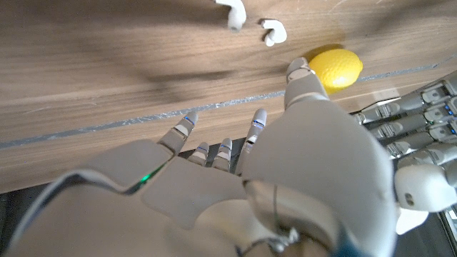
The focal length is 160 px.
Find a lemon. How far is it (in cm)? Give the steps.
Location: (337, 65)
Edges: (326, 50), (349, 85)
Size in pixels = √((349 - 326)² + (85 - 50)²) = 42 px
Actual size ≈ 5.5 cm
Depth = focal length · actual size / size in pixels = 160 · 5.5 / 42 = 21.0 cm
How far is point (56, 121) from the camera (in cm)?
20.7
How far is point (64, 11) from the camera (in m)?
0.109
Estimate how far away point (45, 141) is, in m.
0.242
